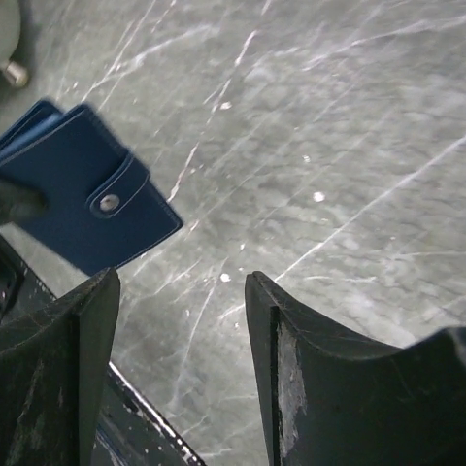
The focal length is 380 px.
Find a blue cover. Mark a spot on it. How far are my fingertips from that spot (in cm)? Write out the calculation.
Where the fingertips would meet: at (188, 273), depth ≈ 14.9 cm
Blue cover: at (60, 154), depth ≈ 19.2 cm
Forward = object depth - fingertip depth = 19.2 - 14.9 = 4.3 cm
Right of the fingertips ≈ -6.6 cm
Down from the fingertips ≈ -5.5 cm
Total distance = √(forward² + right² + down²) = √(4.3² + (-6.6)² + (-5.5)²) = 9.6 cm
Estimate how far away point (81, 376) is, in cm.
9.4
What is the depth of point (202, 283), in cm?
31.5
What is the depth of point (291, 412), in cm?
7.5
